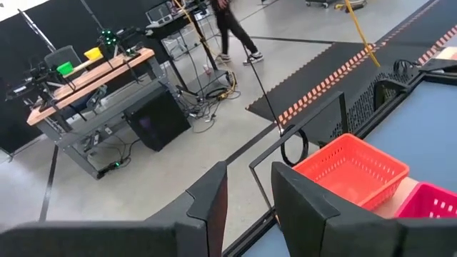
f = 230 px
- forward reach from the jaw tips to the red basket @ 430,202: 14.6 cm
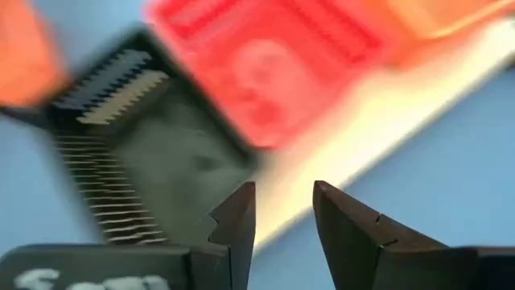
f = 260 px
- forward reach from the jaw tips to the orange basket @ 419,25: 11.6 cm
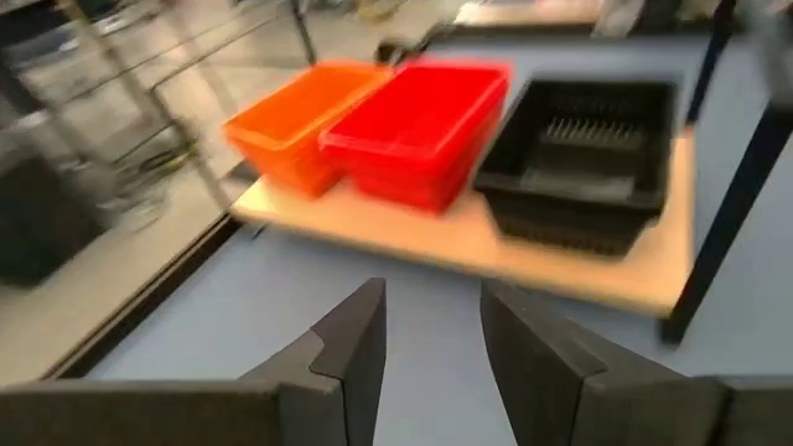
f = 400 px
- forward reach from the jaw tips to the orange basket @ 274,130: 34.8 cm
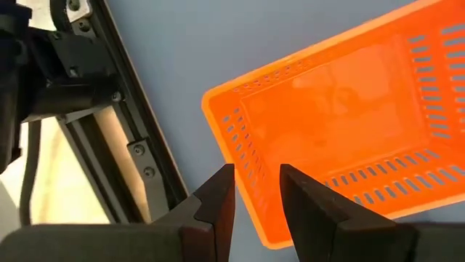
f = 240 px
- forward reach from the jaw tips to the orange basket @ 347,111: 8.4 cm
